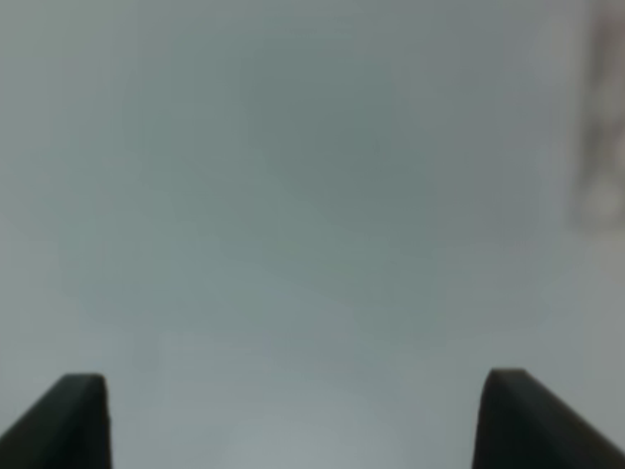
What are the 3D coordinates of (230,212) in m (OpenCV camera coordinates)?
(-0.031, -0.008, 0.323)

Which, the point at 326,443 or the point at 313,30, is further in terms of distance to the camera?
the point at 326,443

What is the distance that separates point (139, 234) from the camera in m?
0.319

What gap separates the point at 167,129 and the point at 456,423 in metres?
0.170

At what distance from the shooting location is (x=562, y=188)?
34.4cm

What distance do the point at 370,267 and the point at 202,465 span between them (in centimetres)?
10.4

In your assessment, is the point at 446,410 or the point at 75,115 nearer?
the point at 75,115

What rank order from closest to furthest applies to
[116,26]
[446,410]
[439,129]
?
1. [116,26]
2. [439,129]
3. [446,410]

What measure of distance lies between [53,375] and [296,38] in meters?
0.155

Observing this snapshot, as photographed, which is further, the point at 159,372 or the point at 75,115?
the point at 159,372

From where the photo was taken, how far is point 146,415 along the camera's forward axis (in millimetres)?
340

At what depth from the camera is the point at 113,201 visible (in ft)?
1.028

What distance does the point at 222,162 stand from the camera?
1.039ft

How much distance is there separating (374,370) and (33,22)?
0.184 meters

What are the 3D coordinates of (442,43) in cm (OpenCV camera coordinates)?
(4.7, -6.9, 31.9)

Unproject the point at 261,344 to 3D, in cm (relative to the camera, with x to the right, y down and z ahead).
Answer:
(-2.0, 4.3, 34.0)

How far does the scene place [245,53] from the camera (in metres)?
0.307

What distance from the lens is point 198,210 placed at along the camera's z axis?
0.320 meters

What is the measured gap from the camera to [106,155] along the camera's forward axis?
308 millimetres

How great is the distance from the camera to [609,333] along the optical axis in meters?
0.366

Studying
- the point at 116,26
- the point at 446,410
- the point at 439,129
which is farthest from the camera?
the point at 446,410

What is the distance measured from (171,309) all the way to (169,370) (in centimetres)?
2.5

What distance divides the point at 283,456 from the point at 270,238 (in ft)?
0.304
